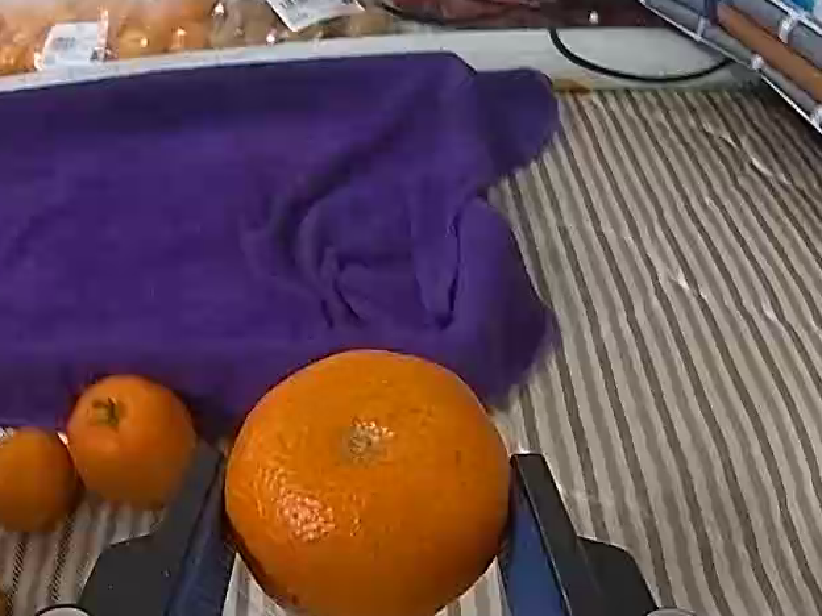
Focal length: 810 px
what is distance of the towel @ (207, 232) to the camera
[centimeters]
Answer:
35.6
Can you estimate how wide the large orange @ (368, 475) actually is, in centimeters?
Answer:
3.6
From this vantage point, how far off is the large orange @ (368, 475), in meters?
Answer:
0.096
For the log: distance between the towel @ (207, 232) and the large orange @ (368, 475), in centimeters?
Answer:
27.3
